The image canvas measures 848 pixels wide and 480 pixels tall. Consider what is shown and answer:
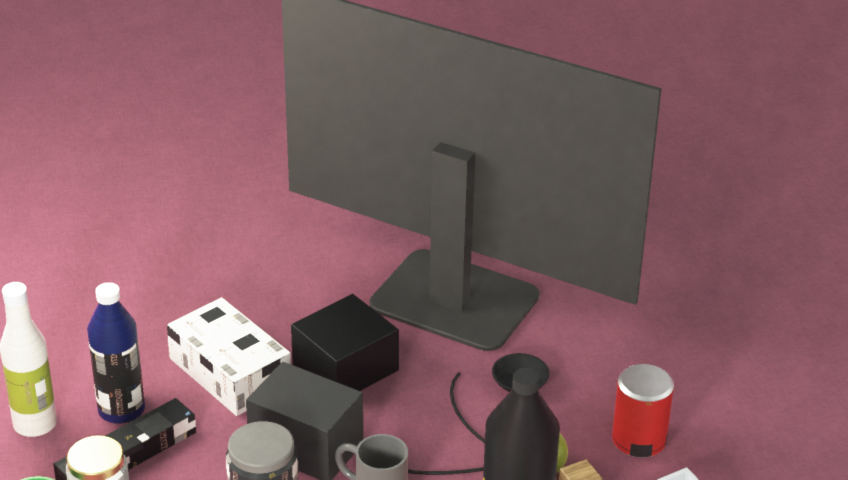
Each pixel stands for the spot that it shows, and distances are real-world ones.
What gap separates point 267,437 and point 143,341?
42.3 centimetres

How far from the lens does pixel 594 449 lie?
2388mm

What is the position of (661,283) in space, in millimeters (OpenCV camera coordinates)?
(362, 66, 2684)

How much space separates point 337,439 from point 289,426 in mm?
65

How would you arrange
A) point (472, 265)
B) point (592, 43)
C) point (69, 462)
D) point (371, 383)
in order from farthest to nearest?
point (592, 43), point (472, 265), point (371, 383), point (69, 462)

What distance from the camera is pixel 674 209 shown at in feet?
9.320

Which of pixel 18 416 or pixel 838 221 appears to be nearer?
pixel 18 416

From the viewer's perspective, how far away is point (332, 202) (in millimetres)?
2651

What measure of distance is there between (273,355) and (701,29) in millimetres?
1266

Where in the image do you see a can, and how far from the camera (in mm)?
(642, 410), 2320 mm

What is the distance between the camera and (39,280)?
2.669 meters

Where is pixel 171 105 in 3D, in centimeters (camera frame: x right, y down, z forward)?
(-44.1, -23.5, 307.0)

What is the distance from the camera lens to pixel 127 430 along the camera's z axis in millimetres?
2353

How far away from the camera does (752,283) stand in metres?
2.688

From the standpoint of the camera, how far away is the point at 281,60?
319.7 cm

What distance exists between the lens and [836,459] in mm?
2379

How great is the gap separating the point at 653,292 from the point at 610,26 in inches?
31.78

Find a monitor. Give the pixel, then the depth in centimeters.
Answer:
(469, 161), 245.2 centimeters

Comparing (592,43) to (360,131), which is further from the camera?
(592,43)
